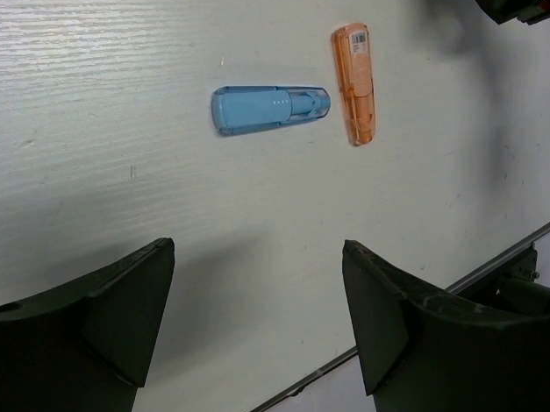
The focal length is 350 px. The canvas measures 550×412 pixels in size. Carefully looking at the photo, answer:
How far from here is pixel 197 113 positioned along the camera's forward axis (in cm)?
20.0

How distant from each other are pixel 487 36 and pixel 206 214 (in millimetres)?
333

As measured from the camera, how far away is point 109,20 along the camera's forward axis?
167 mm

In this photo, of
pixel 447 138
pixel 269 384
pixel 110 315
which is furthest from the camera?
pixel 447 138

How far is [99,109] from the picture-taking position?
0.565 ft

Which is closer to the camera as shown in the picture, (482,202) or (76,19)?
(76,19)

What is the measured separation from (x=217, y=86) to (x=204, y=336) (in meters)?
0.162

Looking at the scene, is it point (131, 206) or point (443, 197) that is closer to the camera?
point (131, 206)

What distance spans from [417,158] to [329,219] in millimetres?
114

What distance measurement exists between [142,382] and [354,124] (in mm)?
217

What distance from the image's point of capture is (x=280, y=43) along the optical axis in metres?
0.221

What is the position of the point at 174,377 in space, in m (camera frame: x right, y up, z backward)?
(-0.066, -0.113, -0.223)

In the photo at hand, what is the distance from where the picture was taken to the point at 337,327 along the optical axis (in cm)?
30.3

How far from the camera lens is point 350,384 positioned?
32.2 centimetres

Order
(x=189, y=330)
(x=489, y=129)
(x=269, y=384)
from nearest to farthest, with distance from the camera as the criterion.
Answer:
(x=189, y=330), (x=269, y=384), (x=489, y=129)

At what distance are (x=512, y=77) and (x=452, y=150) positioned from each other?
0.129m

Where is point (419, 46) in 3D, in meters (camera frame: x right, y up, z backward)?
(0.123, 0.136, -0.293)

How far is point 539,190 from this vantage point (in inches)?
18.83

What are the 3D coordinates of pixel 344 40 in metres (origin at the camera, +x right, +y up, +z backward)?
(0.047, 0.113, -0.236)

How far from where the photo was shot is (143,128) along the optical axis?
0.185 meters

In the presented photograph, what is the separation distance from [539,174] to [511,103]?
0.450 feet

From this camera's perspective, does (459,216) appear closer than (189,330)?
No

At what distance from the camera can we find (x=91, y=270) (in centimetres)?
18.4
